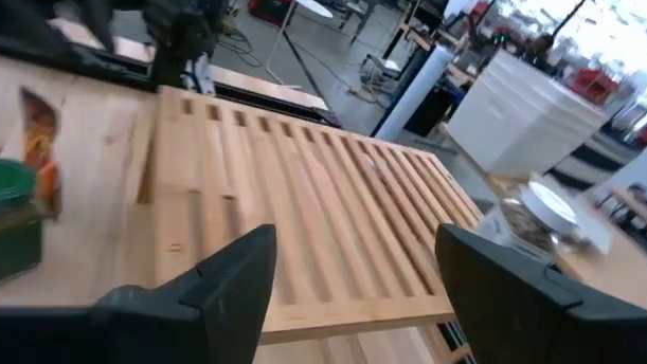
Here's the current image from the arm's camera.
Find out if the point at (21, 69) is farther than 300 millimetres from the camera
Answer yes or no. Yes.
Find out if the point at (173, 78) is farther than 500 millimetres from the camera
Answer yes or no. Yes.
Find out if the point at (28, 175) is farther than 410 millimetres from the camera
Answer yes or no. No.
